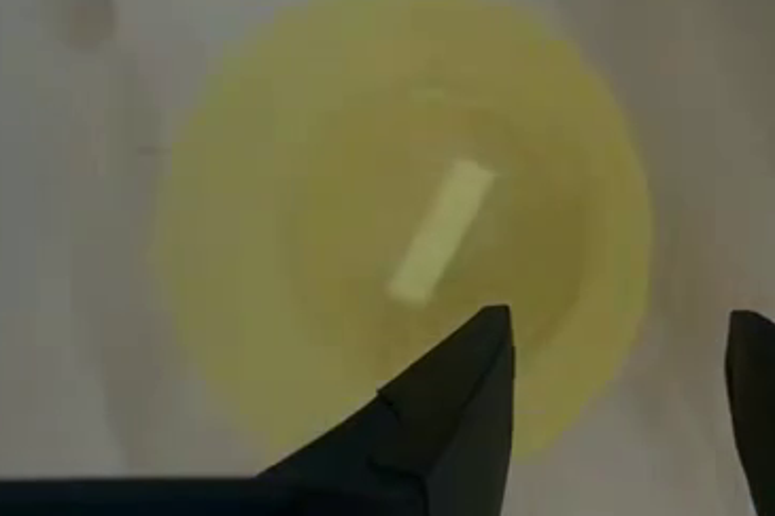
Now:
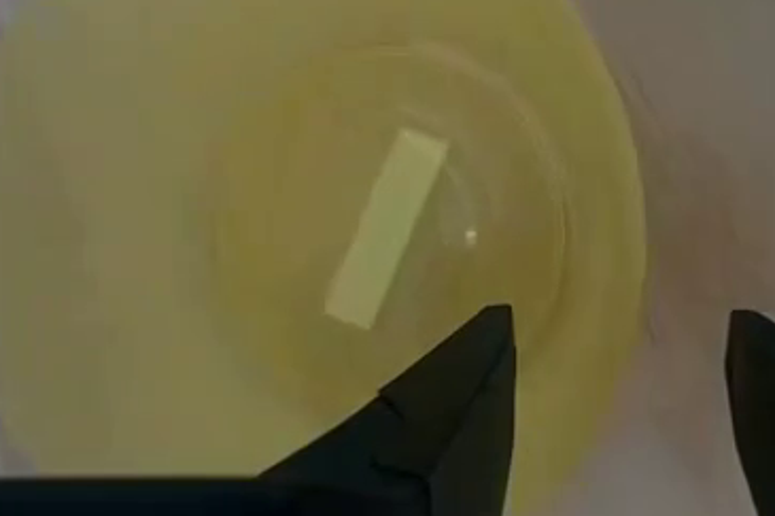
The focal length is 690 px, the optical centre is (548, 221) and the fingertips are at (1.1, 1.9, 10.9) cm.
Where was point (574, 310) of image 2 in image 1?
[584, 305]
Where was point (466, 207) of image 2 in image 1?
[507, 221]
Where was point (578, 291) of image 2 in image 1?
[588, 292]
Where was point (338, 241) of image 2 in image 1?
[406, 239]
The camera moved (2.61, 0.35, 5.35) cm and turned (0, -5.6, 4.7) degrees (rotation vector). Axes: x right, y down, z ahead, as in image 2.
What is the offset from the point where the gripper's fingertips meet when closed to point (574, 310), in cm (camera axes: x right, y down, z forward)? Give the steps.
Match in image 1: (584, 305)
Lens distortion: small
Without the rotation = (584, 305) rotated by (0, 5.6, -4.7) degrees = (659, 300)
Disparity in x = 659 − 574 = 85 px
Pixels from centre = 659 − 548 = 111 px
Depth = (focal length × move right − pixels from centre × move ahead) / disparity = (690 × 2.61 − 111 × 5.35) / 85 = (1800.9 − 593.85) / 85 = 1207.05 / 85 = 14.2 cm
Right of the camera = (x − centre x) × depth / focal length = (574 − 548) × 14.2 / 690 = 0.5 cm
Down from the camera = (y − centre y) × depth / focal length = (310 − 221) × 14.2 / 690 = 1.8 cm
From the fingertips = (right, down, depth) − fingertips = (0.5, 1.8, 14.2) − (1.1, 1.9, 10.9) = (-0.6, -0.1, 3.3) cm
Between the fingers? no
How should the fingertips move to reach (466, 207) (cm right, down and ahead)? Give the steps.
Match in image 1: (507, 221)
Lens distortion: small
Without the rotation = (507, 221) rotated by (0, 5.6, -4.7) degrees = (575, 222)
Disparity in x = 575 − 466 = 109 px
Pixels from centre = 575 − 548 = 27 px
Depth = (focal length × move right − pixels from centre × move ahead) / disparity = (690 × 2.61 − 27 × 5.35) / 109 = (1800.9 − 144.45) / 109 = 1656.45 / 109 = 15.2 cm
Right of the camera = (x − centre x) × depth / focal length = (466 − 548) × 15.2 / 690 = -1.8 cm
Down from the camera = (y − centre y) × depth / focal length = (207 − 221) × 15.2 / 690 = -0.3 cm
From the fingertips = (right, down, depth) − fingertips = (-1.8, -0.3, 15.2) − (1.1, 1.9, 10.9) = (-2.9, -2.2, 4.3) cm
Between the fingers? no
